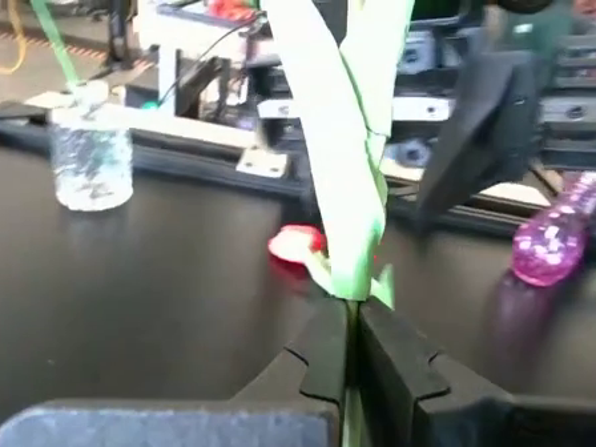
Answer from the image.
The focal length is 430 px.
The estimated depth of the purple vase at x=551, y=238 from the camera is 41.3 cm.
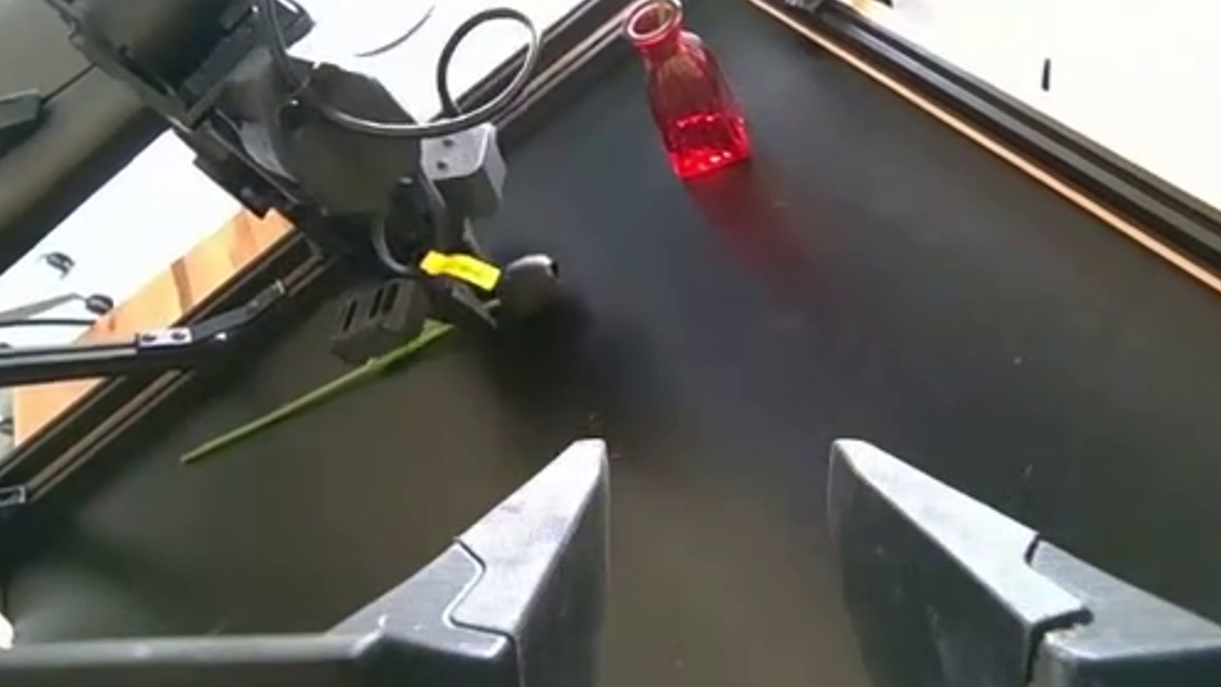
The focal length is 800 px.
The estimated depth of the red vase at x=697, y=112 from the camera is 51.5 cm.
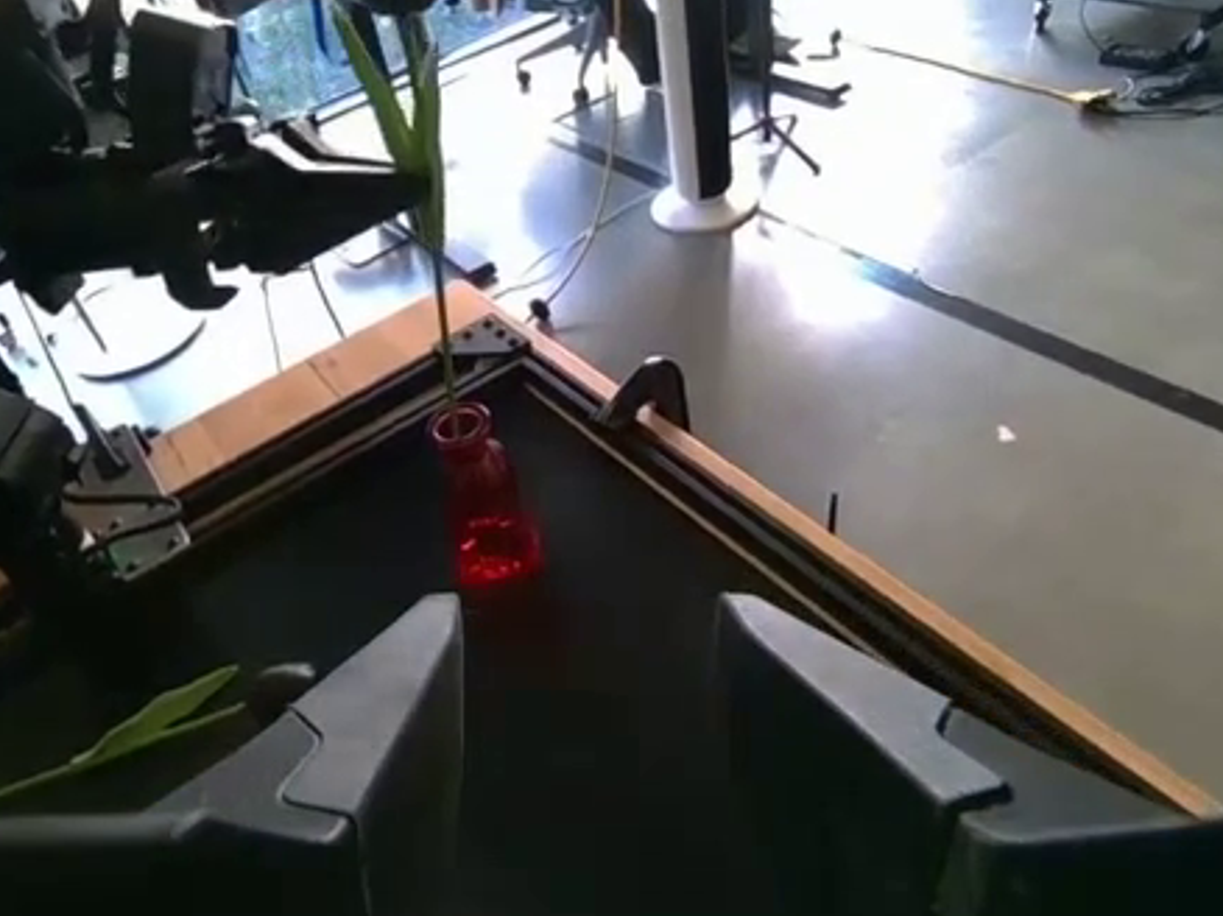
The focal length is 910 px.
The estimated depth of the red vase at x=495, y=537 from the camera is 56.3 cm.
